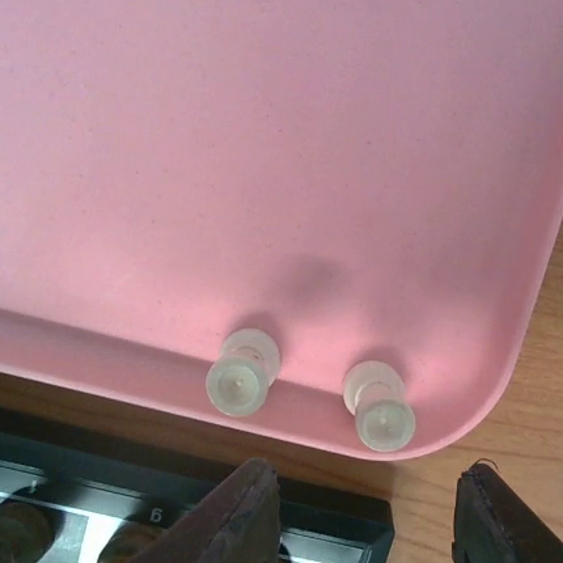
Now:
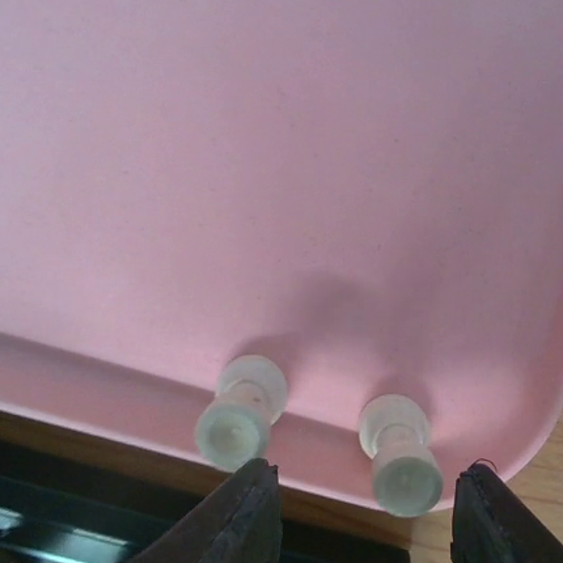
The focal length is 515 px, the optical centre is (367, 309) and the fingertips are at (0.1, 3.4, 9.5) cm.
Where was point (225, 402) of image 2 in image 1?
[231, 357]
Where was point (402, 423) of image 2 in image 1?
[380, 382]
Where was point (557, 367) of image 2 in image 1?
[510, 331]
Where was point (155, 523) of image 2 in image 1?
[167, 477]
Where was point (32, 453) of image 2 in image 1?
[51, 423]
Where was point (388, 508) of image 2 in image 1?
[368, 448]
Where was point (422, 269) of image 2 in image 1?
[394, 251]
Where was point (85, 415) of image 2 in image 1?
[104, 382]
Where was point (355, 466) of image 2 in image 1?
[339, 422]
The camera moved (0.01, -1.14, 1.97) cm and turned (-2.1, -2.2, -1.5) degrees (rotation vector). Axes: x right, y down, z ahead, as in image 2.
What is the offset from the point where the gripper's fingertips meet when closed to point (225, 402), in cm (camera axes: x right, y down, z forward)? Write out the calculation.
Match in image 1: (231, 357)
Lens distortion: small
Corrected for the turn = (231, 357) rotated by (2.1, 2.2, 1.5) degrees = (251, 334)
Shift in y = 334 - 402 = -68 px
Pixels from centre = 334 - 309 = 25 px
Depth = (focal length * move down - pixels from centre * move ahead) / shift = (515 * (-1.14) - 25 * 1.97) / (-68) = (-587.1 - 49.25) / (-68) = -636.35 / (-68) = 9.4 cm
Right of the camera = (x - centre x) * depth / focal length = (225 - 367) * 9.4 / 515 = -2.6 cm
Down from the camera = (y - centre y) * depth / focal length = (402 - 309) * 9.4 / 515 = 1.7 cm
Offset = (right, down, depth) - fingertips = (-2.6, 1.7, 9.4) - (0.1, 3.4, 9.5) = (-2.7, -1.7, -0.1) cm
Between the fingers? maybe
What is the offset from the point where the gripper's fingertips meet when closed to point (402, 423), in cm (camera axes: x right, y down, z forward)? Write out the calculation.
Match in image 1: (380, 382)
Lens distortion: small
Corrected for the turn = (380, 382) rotated by (2.1, 2.2, 1.5) degrees = (398, 364)
Shift in y = 364 - 423 = -59 px
Pixels from centre = 364 - 309 = 55 px
Depth = (focal length * move down - pixels from centre * move ahead) / shift = (515 * (-1.14) - 55 * 1.97) / (-59) = (-587.1 - 108.35) / (-59) = -695.45 / (-59) = 11.8 cm
Right of the camera = (x - centre x) * depth / focal length = (402 - 367) * 11.8 / 515 = 0.8 cm
Down from the camera = (y - centre y) * depth / focal length = (423 - 309) * 11.8 / 515 = 2.6 cm
Offset = (right, down, depth) - fingertips = (0.8, 2.6, 11.8) - (0.1, 3.4, 9.5) = (0.7, -0.8, 2.3) cm
Between the fingers? no
